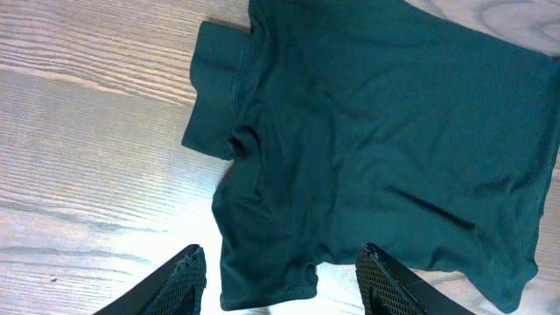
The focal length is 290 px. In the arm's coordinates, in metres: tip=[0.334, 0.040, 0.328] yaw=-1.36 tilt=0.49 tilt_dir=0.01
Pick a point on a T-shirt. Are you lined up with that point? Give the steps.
T-shirt: at (378, 113)
Going straight down, the gripper lands at: (257, 184)
Gap right in the picture ≈ 0.190 m
Gap up in the picture ≈ 0.112 m
Picture right, in the arm's axes = (cos(yaw), sin(yaw)) = (cos(-1.36), sin(-1.36)) = (0.209, -0.978)
Picture up, in the arm's axes = (-sin(yaw), cos(yaw)) = (0.978, 0.209)
Move = gap right × picture right + gap up × picture up = 0.190 × (0.209, -0.978) + 0.112 × (0.978, 0.209) = (0.149, -0.162) m
Target = tip + move = (0.334, 0.040) + (0.149, -0.162) = (0.483, -0.122) m
Distance to move = √(0.149² + (-0.162)²) = 0.220 m
Lined up (within 0.02 m)? 0.220 ≥ 0.02, so no
